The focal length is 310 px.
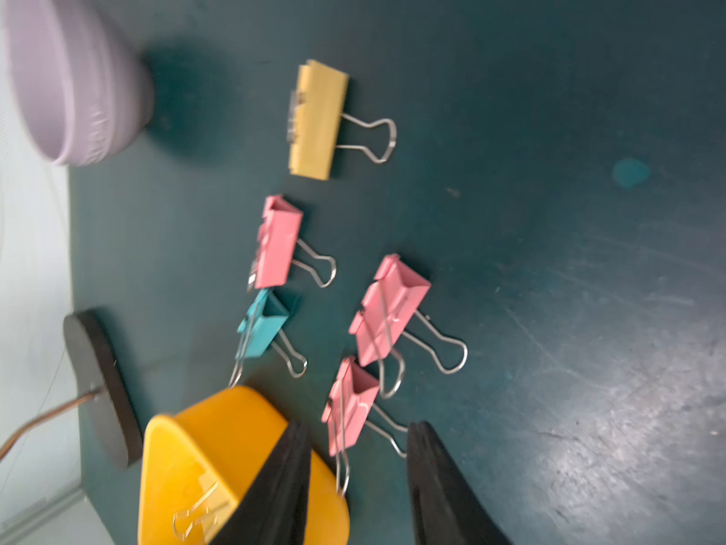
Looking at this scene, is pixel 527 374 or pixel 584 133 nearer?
pixel 584 133

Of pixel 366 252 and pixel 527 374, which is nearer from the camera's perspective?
pixel 527 374

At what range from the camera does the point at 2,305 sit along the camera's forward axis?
0.420m

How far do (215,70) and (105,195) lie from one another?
0.769ft

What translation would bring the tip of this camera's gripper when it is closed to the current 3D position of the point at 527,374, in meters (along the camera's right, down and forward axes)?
(0.079, -0.005, 0.049)

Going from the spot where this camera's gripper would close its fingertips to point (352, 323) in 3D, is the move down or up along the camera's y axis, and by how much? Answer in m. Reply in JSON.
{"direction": "up", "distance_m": 0.021}

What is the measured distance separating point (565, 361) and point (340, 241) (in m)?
0.123

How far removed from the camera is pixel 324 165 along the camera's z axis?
0.171 metres

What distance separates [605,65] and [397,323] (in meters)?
0.126

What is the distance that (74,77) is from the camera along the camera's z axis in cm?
19.0

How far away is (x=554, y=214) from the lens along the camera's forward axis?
128 millimetres

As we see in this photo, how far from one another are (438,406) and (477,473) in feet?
0.122

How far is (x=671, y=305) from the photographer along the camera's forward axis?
116 millimetres

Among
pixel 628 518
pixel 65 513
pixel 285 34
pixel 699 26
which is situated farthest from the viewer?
pixel 65 513

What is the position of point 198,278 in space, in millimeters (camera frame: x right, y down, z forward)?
(-148, 5, 268)

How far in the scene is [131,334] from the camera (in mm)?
367

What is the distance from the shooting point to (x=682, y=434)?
12.1 cm

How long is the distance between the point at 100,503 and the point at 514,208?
2.875ft

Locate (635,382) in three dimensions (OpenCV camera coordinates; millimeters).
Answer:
(107, 40, 125)

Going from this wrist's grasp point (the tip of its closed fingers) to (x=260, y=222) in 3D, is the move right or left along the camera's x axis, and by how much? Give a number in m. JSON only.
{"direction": "left", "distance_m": 0.070}

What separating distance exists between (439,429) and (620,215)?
128 millimetres

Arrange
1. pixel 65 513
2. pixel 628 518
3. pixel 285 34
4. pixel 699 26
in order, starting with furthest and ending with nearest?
pixel 65 513 → pixel 285 34 → pixel 628 518 → pixel 699 26

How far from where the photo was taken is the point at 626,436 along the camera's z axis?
0.130 m

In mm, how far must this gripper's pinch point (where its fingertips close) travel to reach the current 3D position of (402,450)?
110

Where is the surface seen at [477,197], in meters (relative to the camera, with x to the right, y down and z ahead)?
(0.052, -0.032, 0.141)

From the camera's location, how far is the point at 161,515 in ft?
0.941
